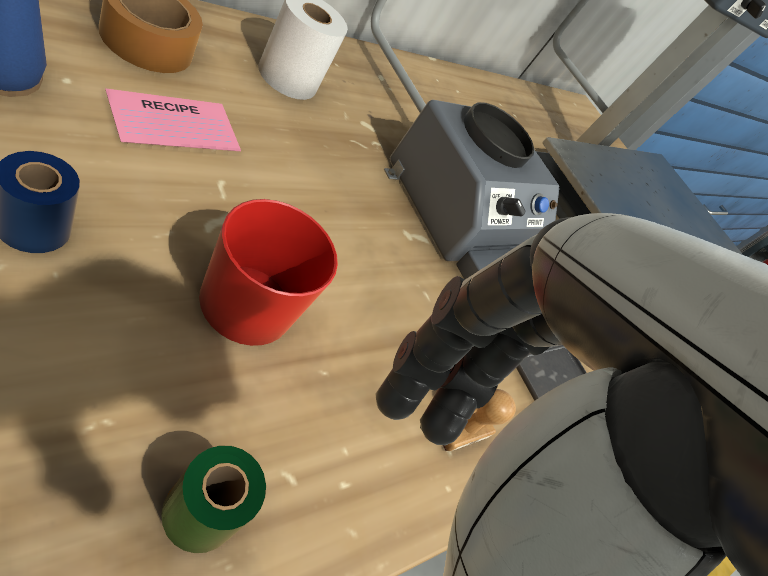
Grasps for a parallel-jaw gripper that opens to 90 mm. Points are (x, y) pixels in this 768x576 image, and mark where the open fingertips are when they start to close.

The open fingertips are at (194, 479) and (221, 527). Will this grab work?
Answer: No

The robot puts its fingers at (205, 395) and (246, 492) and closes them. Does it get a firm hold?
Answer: No

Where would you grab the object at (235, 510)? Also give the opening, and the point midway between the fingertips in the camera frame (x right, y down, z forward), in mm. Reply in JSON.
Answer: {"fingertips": [[171, 461], [252, 539]], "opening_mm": 76, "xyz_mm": [-116, 144, 381]}

